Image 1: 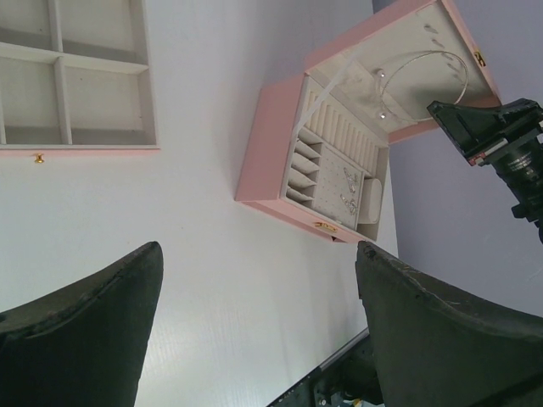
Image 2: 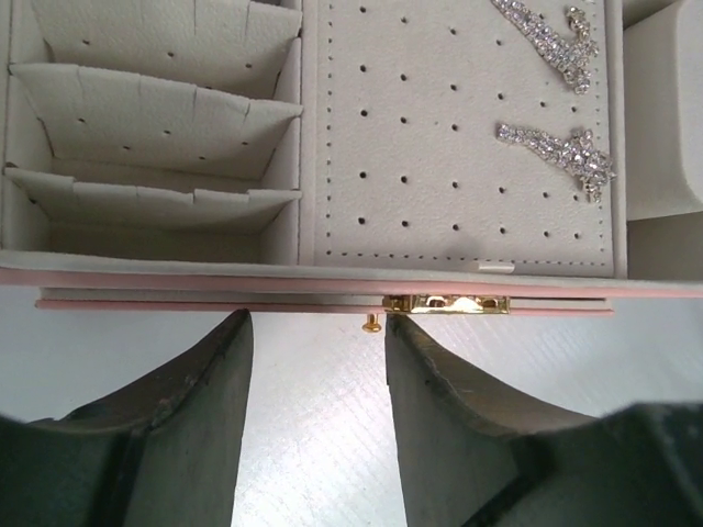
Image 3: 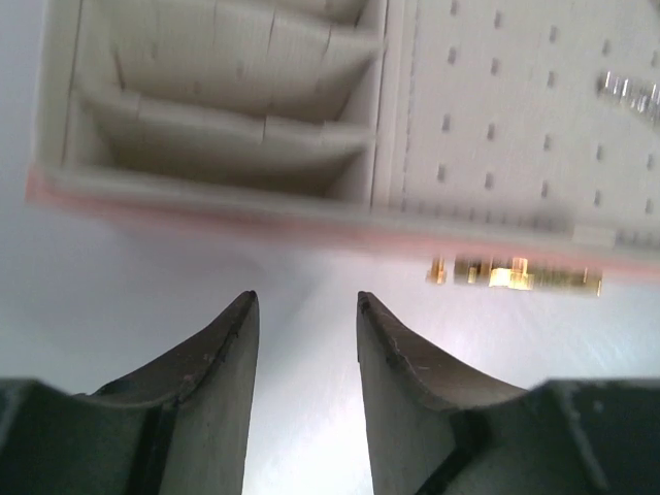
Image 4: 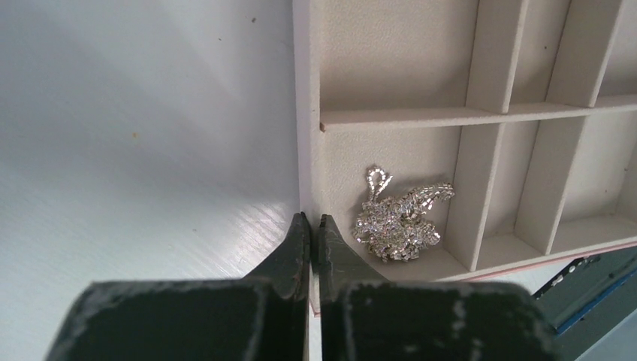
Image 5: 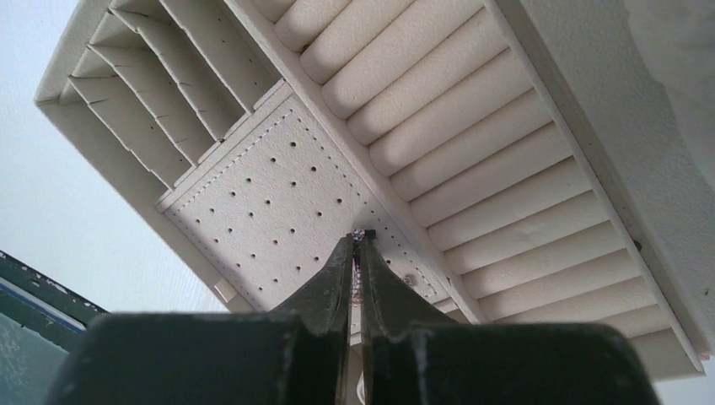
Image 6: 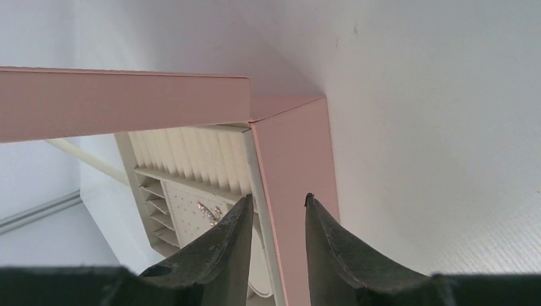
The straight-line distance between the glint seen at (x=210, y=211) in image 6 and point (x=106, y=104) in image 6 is 16.6 cm.
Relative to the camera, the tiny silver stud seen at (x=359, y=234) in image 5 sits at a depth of 14.8 cm.
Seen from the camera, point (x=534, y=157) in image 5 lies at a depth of 12.1 cm.
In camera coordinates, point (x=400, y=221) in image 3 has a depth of 9.1 cm.
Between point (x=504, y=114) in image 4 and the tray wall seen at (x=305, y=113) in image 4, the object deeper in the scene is point (x=504, y=114) in image 4.
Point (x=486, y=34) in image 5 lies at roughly 10.8 cm from the camera.
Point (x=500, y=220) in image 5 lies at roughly 13.5 cm from the camera.
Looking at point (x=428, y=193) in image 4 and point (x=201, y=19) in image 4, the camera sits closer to point (x=201, y=19) in image 4.
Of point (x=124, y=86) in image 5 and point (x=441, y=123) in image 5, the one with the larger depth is point (x=124, y=86) in image 5.
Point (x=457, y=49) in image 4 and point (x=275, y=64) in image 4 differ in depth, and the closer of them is point (x=275, y=64) in image 4.
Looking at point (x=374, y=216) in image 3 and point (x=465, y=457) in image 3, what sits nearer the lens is point (x=465, y=457) in image 3.
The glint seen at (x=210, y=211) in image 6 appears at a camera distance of 30.0 cm.
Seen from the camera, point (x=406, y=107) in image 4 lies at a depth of 16.0 cm.
